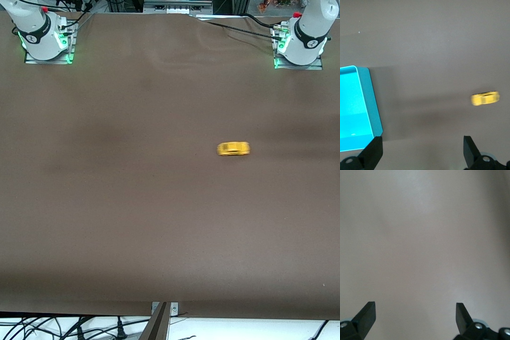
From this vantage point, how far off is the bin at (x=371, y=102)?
about 56.5cm
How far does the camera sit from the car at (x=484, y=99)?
about 55.3cm
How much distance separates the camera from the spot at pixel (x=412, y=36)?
about 55.9cm
